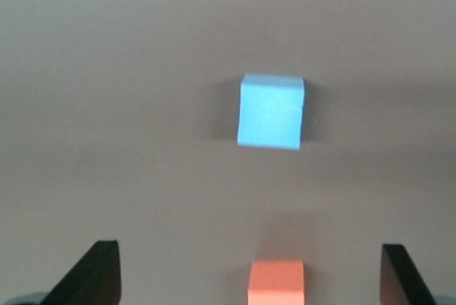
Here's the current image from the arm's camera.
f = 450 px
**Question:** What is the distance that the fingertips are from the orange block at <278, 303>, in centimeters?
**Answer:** 35.4 centimeters

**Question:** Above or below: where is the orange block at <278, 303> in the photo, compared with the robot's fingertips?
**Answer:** below

